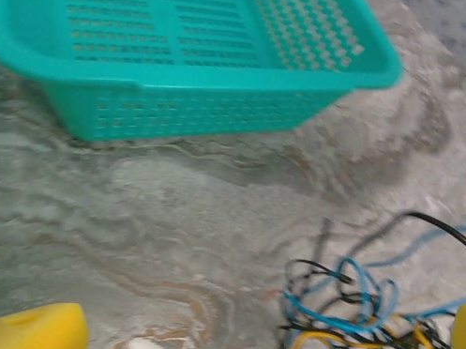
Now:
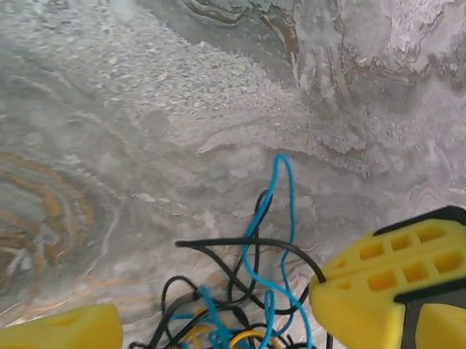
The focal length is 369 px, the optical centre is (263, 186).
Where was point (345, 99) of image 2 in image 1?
[352, 188]
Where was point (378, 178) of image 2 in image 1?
[395, 235]
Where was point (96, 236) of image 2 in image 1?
[224, 320]
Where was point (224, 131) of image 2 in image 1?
[279, 234]
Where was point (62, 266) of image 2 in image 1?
[210, 343]
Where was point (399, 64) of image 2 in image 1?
[382, 151]
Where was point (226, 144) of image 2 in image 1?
[283, 242]
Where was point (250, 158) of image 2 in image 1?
[300, 246]
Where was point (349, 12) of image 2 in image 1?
[335, 130]
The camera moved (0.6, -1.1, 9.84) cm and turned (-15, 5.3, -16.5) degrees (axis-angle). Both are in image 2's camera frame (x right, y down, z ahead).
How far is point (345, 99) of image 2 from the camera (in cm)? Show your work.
In image 1: (352, 188)
Lens distortion: small
Without the rotation = (352, 188) rotated by (15, -5.3, 16.5) degrees = (328, 112)
Disparity in x = 328 - 345 = -17 px
Pixels from centre = 328 - 263 = 65 px
Depth = (focal length * move right - pixels from centre * move ahead) / disparity = (369 * 0.6 - 65 * 9.84) / (-17) = (221.4 - 639.6) / (-17) = -418.2 / (-17) = 24.6 cm
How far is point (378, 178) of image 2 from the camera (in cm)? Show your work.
In image 1: (395, 235)
Lens distortion: small
Without the rotation = (395, 235) rotated by (15, -5.3, 16.5) degrees = (352, 169)
Disparity in x = 352 - 378 = -26 px
Pixels from centre = 352 - 263 = 89 px
Depth = (focal length * move right - pixels from centre * move ahead) / disparity = (369 * 0.6 - 89 * 9.84) / (-26) = (221.4 - 875.76) / (-26) = -654.36 / (-26) = 25.2 cm
